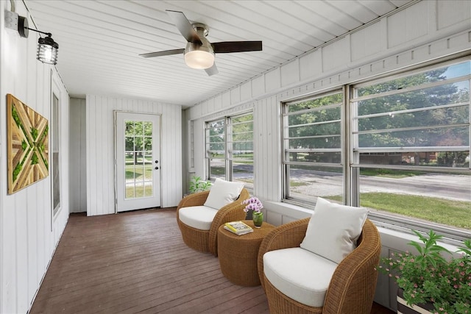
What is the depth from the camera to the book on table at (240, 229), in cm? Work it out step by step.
Edge pixels: (223, 226), (253, 231)
Physical span across the line of sight ≈ 32.7 cm
Span in pixels = sqrt((253 - 223)^2 + (231 - 226)^2) = 30 px
Focal length ≈ 230 px
Depth = focal length * physical span / span in pixels = 230 * 32.7 / 30 = 250.7 cm
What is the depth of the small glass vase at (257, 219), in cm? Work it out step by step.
Edge pixels: (257, 211), (257, 228)
Physical span across the line of sight ≈ 18.1 cm
Span in pixels = 228 - 211 = 17 px
Depth = focal length * physical span / span in pixels = 230 * 18.1 / 17 = 244.9 cm
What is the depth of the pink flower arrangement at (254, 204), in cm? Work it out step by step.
Edge pixels: (242, 203), (262, 203)
Physical span across the line of sight ≈ 22.7 cm
Span in pixels = 262 - 242 = 20 px
Depth = focal length * physical span / span in pixels = 230 * 22.7 / 20 = 261.1 cm
